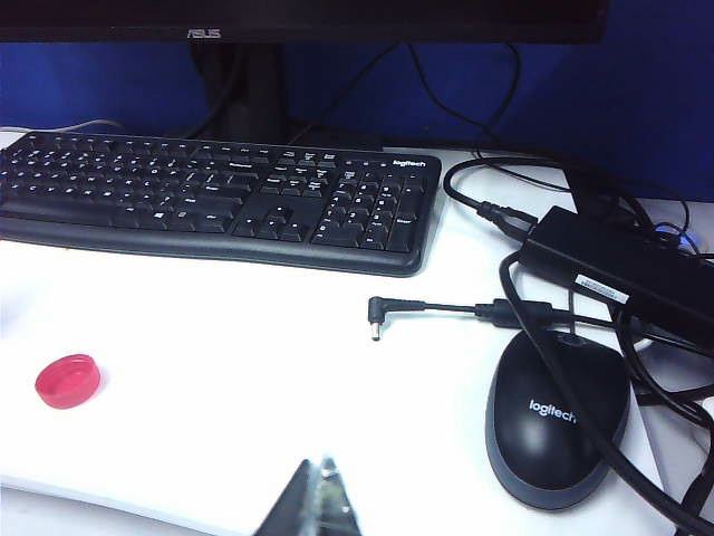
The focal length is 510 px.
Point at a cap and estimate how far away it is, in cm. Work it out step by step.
Location: (67, 381)
Edge pixels: (57, 359), (79, 404)
Size in the image = sqrt((79 - 57)^2 + (404 - 359)^2) = 50 px
Actual size: about 3.0 cm
Depth = focal length * actual size / size in the image = 510 * 3.0 / 50 = 30.6 cm
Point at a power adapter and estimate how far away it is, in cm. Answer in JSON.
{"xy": [625, 274], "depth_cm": 34.5}
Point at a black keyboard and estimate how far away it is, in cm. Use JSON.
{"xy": [213, 195], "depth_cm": 43.5}
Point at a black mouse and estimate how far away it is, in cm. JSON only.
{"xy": [558, 419], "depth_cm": 22.7}
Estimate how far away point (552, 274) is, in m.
0.36
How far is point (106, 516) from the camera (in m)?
0.24
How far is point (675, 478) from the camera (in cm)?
30.8
